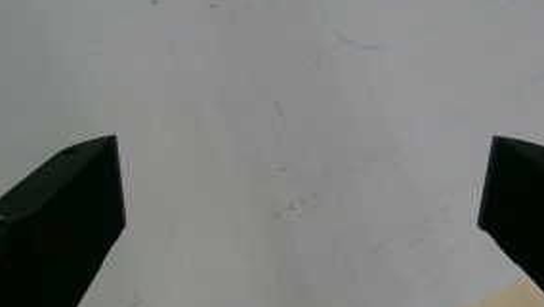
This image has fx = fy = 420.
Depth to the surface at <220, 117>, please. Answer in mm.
286 mm
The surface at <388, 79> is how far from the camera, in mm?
308 mm
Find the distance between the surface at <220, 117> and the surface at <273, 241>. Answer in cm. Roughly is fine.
9 cm
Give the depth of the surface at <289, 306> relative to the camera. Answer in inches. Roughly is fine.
11 in
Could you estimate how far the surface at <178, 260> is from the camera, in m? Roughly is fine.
0.27 m
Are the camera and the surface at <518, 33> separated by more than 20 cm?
Yes
